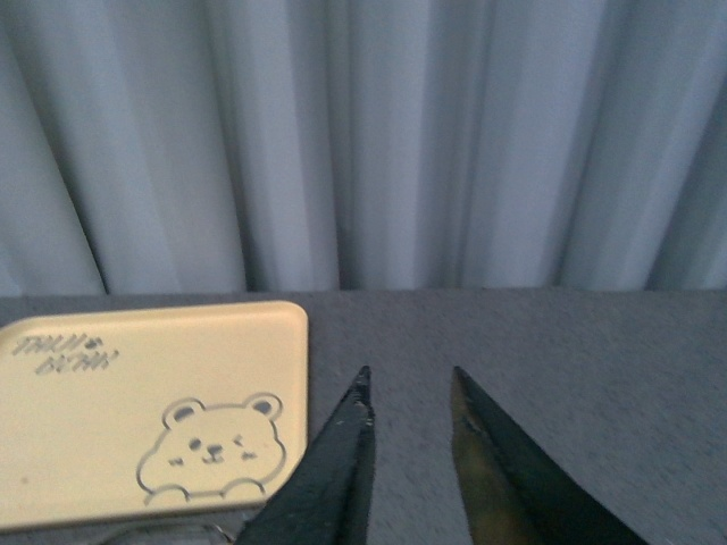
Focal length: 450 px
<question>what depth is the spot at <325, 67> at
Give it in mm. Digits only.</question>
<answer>428</answer>
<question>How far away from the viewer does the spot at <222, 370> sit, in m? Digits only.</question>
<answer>0.410</answer>
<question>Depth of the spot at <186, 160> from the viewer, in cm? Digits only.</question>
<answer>43.7</answer>
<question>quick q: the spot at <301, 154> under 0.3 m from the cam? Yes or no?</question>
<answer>no</answer>
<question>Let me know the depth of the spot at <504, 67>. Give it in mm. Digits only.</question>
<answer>430</answer>
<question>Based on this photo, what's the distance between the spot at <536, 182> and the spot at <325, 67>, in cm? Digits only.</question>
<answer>24.2</answer>
